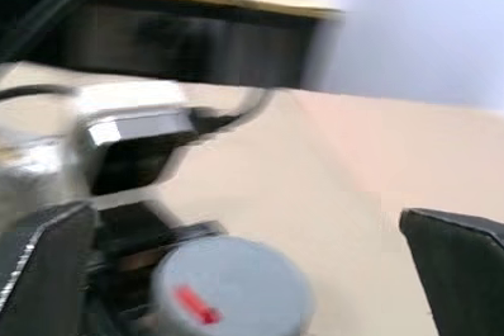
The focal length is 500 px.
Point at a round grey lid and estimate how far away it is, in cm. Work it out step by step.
Position in the image: (228, 292)
Opposite edges: (154, 277), (309, 316)
Apparent size = √((309 − 154)² + (316 − 277)²) = 160 px
Actual size ≈ 6.8 cm
Distance from the camera = focal length × actual size / apparent size = 500 × 6.8 / 160 = 21.2 cm
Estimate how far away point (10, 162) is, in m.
0.276
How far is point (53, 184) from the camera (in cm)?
27.6
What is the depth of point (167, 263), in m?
0.224
